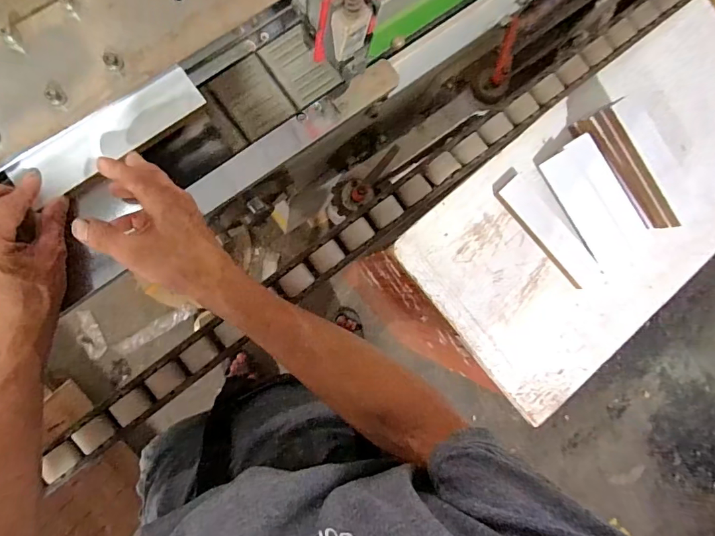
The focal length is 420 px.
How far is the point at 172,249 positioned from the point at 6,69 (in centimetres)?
25.3

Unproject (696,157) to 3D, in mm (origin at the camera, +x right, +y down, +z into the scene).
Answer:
(536, -175, 712)

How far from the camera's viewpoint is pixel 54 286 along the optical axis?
358 mm

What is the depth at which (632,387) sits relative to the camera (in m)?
1.588

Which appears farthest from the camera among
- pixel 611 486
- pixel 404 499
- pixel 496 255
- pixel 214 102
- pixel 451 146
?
pixel 611 486

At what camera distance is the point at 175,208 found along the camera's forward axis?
1.097 ft

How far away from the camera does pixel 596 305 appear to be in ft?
2.202

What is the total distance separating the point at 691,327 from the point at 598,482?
25.29 inches

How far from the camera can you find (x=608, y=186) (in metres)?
0.653

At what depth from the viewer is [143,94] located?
15.73 inches

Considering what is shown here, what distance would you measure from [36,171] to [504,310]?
60.3 centimetres

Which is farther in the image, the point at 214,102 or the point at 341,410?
the point at 214,102

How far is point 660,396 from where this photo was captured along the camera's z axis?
5.291 ft

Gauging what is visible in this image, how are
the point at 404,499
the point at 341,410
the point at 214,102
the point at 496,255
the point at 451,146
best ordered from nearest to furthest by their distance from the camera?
the point at 404,499, the point at 341,410, the point at 214,102, the point at 451,146, the point at 496,255

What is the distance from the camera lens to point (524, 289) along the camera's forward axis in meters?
0.653

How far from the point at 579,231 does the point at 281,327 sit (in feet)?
1.709

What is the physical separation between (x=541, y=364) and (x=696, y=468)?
1.526 metres

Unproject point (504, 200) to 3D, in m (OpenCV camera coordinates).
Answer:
(0.216, -0.100, 0.643)

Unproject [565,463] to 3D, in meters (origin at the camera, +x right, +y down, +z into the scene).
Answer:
(0.727, 0.687, 1.544)

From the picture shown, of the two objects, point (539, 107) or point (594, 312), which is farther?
point (594, 312)

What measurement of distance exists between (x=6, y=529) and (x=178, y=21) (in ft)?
1.531

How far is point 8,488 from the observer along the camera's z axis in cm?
31.6

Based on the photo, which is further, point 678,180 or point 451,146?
point 678,180
